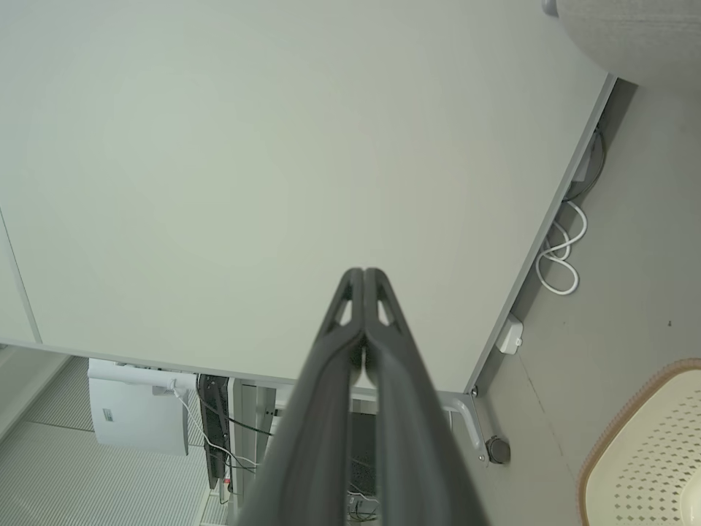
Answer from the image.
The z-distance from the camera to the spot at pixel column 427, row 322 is 0.884 meters.
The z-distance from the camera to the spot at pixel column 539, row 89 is 0.610 meters.
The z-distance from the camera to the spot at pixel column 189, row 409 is 1.194 meters.
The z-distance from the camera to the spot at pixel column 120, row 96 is 0.633 meters.
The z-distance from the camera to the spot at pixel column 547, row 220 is 0.736 meters.
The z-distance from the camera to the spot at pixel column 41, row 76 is 0.615 meters.
